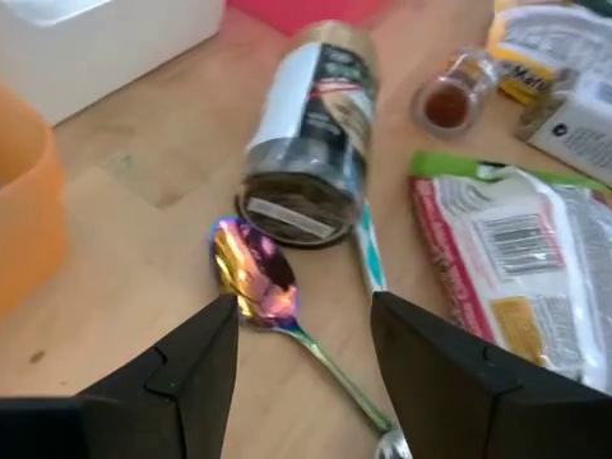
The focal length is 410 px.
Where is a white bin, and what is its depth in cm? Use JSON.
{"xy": [65, 50], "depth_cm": 18.9}
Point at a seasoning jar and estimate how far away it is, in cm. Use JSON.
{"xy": [451, 97], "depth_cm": 25.0}
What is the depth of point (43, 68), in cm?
18.5
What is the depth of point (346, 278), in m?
0.20
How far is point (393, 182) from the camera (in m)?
0.24
